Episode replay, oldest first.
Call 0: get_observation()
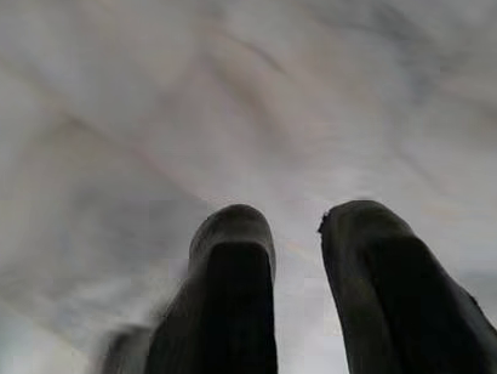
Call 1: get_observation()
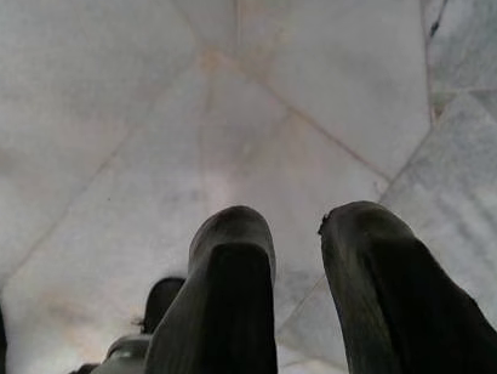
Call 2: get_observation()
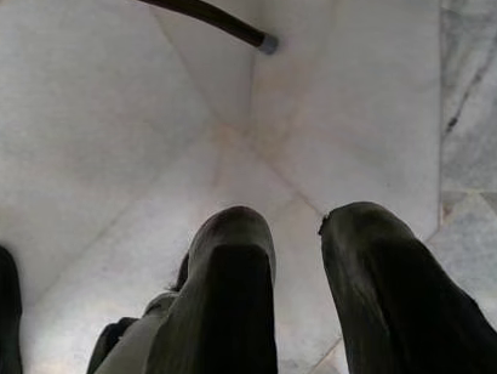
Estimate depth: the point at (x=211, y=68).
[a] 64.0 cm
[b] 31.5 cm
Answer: [a] 64.0 cm
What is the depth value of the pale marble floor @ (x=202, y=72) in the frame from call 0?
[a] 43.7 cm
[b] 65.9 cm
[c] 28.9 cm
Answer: [b] 65.9 cm
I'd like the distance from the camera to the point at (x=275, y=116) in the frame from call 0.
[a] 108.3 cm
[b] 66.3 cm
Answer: [b] 66.3 cm
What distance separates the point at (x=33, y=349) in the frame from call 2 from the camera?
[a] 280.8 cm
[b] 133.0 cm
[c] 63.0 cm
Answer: [c] 63.0 cm
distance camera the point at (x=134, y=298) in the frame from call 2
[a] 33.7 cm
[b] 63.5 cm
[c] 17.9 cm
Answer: [b] 63.5 cm
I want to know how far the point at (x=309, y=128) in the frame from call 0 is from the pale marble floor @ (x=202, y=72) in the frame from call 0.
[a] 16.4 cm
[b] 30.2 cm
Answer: [a] 16.4 cm
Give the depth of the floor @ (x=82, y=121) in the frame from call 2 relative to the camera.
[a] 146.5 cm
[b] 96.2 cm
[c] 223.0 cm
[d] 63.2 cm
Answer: [d] 63.2 cm
